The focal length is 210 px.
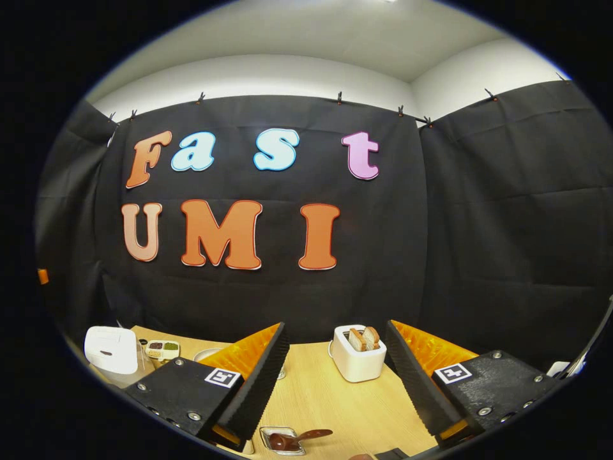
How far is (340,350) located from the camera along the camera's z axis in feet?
1.737

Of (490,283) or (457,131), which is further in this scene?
(457,131)

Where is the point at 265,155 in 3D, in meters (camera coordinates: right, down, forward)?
(-0.170, -0.337, 0.769)

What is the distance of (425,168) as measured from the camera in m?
0.887

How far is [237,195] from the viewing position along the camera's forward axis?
75.7 centimetres

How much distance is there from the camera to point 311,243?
0.793 m

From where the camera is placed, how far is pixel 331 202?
80.4 cm

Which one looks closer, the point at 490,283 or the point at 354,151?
the point at 490,283

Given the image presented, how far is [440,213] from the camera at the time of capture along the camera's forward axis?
79.5 cm

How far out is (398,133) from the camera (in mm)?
870

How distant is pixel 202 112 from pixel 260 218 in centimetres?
66.0

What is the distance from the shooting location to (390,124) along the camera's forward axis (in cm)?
85.8

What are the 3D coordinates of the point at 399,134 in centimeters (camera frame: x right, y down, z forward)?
(45.8, -56.5, 87.1)

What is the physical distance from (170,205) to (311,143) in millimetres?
661

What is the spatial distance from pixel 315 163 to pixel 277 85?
608 mm

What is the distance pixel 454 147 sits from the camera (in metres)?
0.706

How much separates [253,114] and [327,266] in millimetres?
817

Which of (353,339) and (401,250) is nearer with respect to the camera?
(353,339)

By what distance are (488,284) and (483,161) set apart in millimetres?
567

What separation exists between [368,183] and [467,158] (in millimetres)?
489

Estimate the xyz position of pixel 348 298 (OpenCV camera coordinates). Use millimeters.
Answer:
(171, 330, 811)
